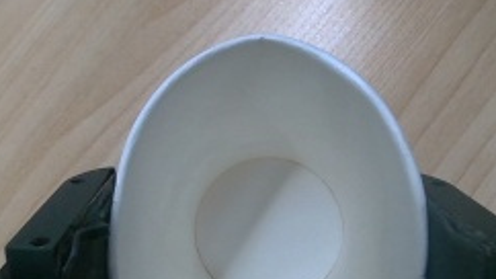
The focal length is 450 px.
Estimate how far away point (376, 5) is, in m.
0.17
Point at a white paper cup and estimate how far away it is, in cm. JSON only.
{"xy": [263, 247], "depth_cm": 13.9}
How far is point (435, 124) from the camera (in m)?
0.16
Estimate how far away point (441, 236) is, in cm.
8.3
